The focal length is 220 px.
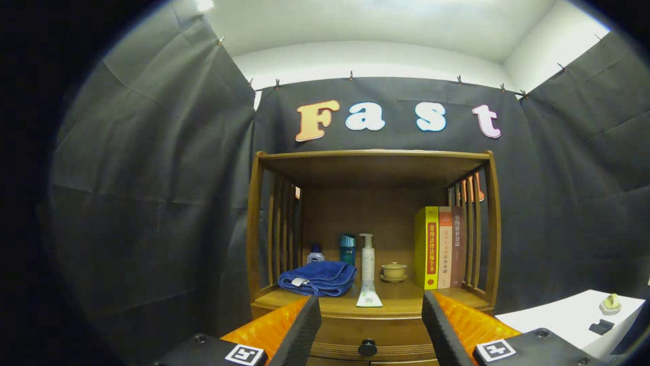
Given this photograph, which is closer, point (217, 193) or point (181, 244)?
point (181, 244)

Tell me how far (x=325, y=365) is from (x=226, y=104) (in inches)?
53.31

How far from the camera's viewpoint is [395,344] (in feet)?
1.055

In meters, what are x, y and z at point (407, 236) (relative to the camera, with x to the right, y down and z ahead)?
(0.290, 0.216, 0.732)

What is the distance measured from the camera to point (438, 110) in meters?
1.235

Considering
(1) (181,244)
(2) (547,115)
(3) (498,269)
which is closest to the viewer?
(3) (498,269)

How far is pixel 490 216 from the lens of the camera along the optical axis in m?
0.396

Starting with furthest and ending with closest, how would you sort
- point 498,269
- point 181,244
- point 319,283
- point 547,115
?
point 547,115 > point 181,244 > point 319,283 > point 498,269

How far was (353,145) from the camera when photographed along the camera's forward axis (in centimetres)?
124.1

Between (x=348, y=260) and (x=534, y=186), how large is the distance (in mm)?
1262

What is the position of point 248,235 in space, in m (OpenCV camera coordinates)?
(-0.179, 0.129, 0.480)

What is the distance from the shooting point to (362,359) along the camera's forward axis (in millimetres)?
319

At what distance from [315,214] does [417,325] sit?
0.580m

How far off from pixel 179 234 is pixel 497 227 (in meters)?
1.025

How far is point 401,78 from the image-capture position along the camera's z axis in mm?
1382

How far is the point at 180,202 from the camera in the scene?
0.767 m

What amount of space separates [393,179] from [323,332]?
541 millimetres

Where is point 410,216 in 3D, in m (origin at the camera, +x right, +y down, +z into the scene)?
(0.308, 0.137, 0.754)

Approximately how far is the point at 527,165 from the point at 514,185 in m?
0.229

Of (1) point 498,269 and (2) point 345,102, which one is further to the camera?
(2) point 345,102

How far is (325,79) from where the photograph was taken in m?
1.481

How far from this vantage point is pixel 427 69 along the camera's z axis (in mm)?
1544
